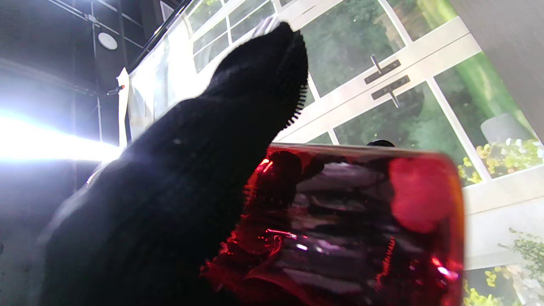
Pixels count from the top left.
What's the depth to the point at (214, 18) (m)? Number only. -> 0.857
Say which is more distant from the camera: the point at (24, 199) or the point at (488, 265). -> point at (24, 199)
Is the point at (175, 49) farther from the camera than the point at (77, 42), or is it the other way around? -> point at (77, 42)
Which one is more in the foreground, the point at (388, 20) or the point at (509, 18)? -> point at (509, 18)
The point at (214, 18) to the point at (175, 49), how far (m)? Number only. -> 0.217
